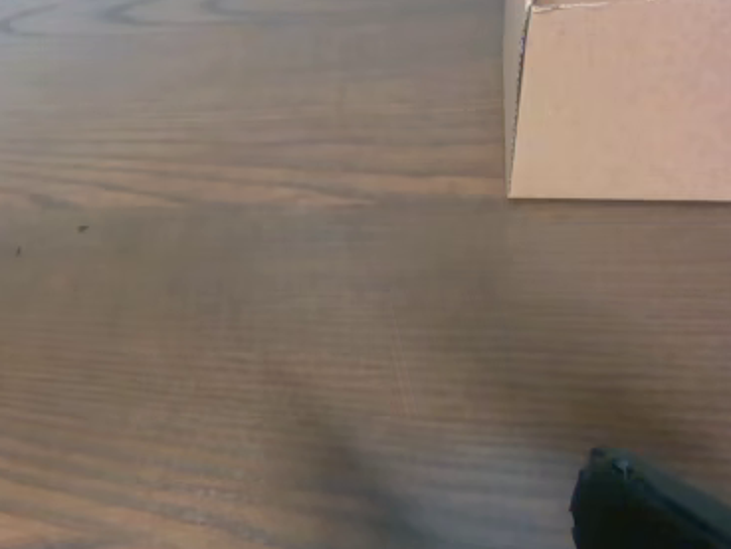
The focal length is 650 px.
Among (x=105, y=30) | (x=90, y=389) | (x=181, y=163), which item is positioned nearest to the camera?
(x=90, y=389)

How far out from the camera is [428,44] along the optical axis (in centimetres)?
43.3

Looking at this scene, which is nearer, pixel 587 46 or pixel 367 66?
pixel 587 46

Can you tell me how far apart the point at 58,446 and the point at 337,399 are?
0.383ft

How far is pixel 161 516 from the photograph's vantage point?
229 millimetres

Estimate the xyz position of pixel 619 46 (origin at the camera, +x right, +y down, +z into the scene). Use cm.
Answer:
(9.3, -8.5, 25.7)

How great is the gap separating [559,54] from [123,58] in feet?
1.102

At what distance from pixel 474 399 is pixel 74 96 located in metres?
0.354

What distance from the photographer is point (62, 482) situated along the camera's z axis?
0.239 meters

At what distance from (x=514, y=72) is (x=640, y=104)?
2.22 inches

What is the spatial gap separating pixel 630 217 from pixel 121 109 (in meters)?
0.313

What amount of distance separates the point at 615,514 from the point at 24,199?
1.206ft

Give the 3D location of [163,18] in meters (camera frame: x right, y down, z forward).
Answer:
(-0.165, -0.209, 0.502)

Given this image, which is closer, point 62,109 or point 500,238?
point 500,238

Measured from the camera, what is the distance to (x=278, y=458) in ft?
0.795

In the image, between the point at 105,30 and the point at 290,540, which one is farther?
the point at 105,30

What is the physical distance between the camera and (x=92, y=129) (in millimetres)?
402

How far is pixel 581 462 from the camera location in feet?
0.779

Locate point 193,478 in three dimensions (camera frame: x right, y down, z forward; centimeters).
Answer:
(-6.6, 7.8, 23.9)

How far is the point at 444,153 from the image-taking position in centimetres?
35.5

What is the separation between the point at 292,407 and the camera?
0.844 ft

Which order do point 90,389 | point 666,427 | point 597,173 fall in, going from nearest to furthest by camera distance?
point 666,427
point 90,389
point 597,173

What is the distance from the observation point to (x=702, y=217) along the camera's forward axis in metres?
0.311
